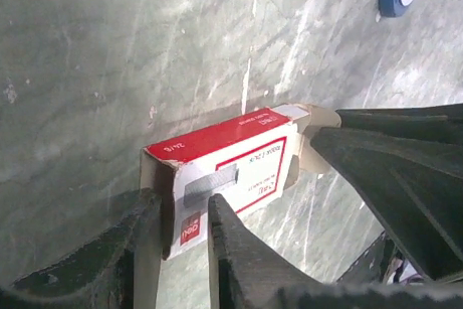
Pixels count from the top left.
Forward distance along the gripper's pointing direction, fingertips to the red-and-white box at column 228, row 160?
~1.2 cm
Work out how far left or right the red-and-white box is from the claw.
1.5 cm to the right
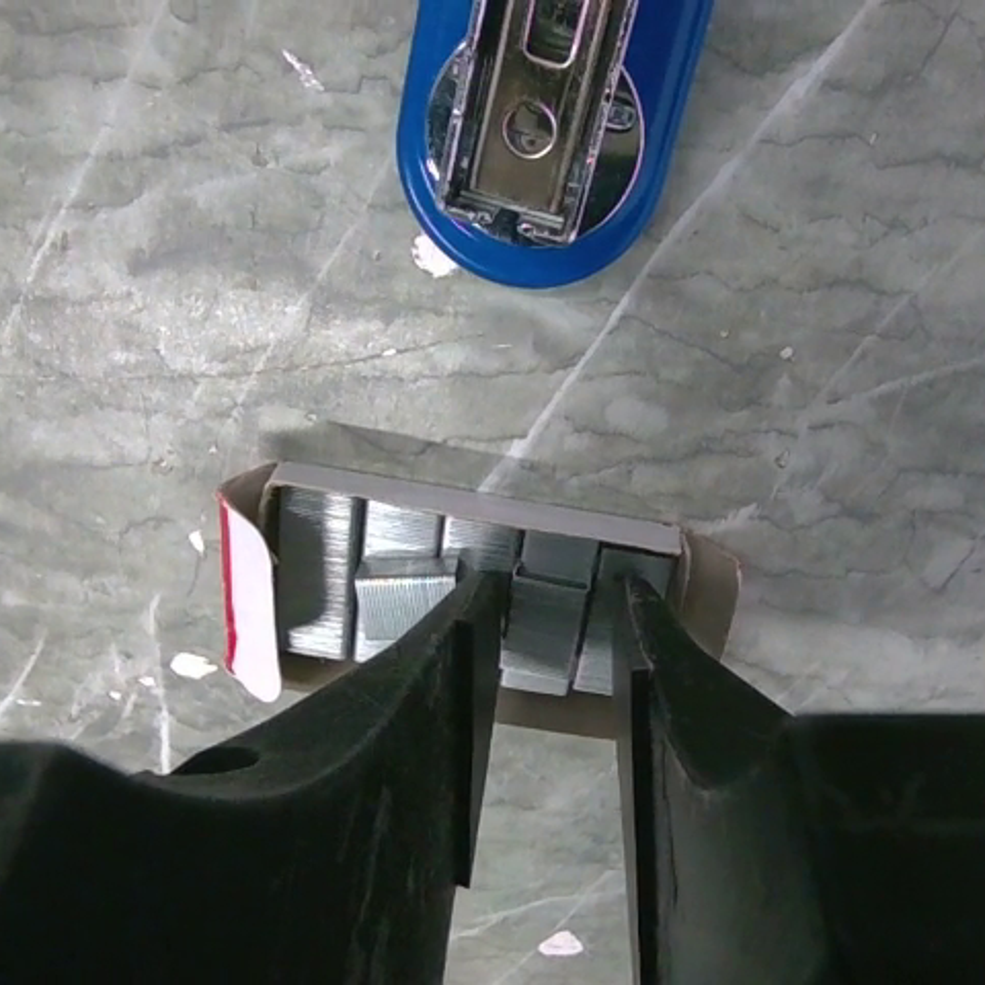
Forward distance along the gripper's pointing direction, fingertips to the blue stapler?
~0.7 cm
